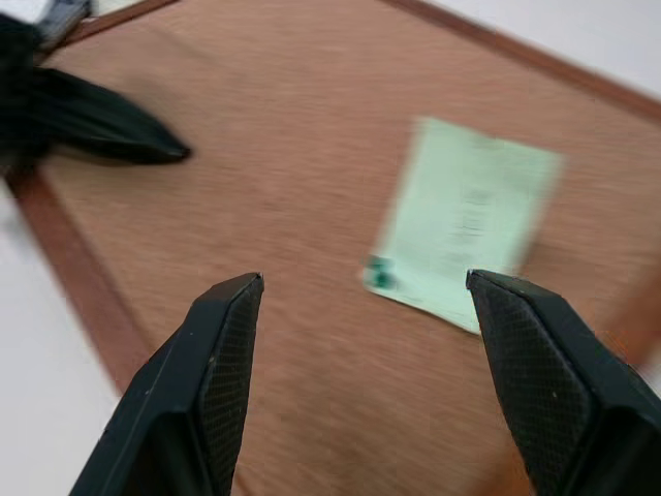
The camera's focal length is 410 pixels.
1. Find the true width of the note located at (471, 222). Measure in centimetres.
5.9 centimeters
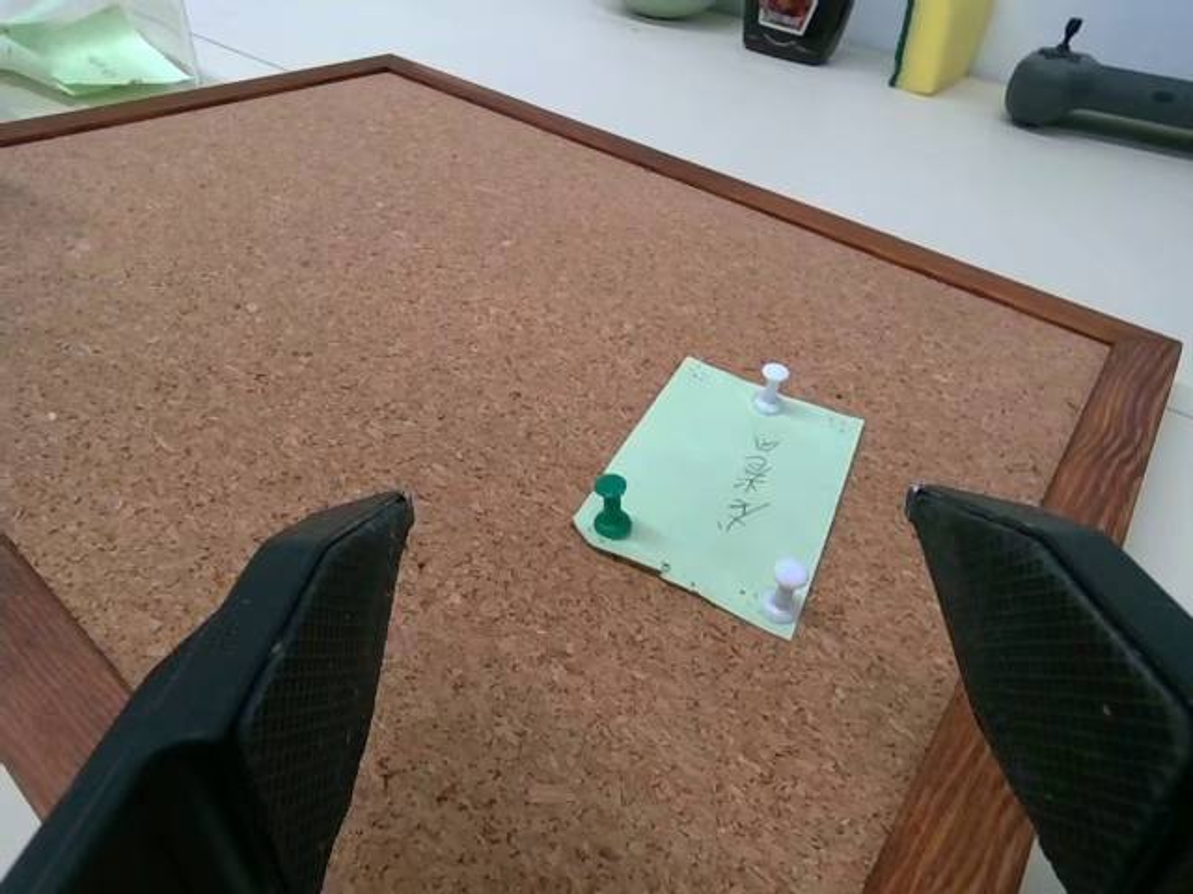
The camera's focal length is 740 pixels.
2. Find the true width of the green note located at (726, 492). Measure in centimetres.
5.1 centimeters
